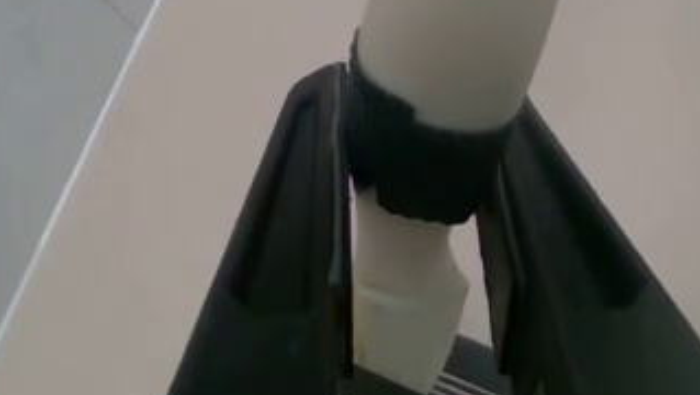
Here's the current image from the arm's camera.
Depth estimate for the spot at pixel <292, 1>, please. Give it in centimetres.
61.2

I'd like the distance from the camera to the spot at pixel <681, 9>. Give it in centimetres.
47.7

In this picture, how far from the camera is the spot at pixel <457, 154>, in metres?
0.090

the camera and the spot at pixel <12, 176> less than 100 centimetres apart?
yep

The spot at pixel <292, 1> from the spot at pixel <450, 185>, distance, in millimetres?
548

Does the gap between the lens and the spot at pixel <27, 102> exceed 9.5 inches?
yep

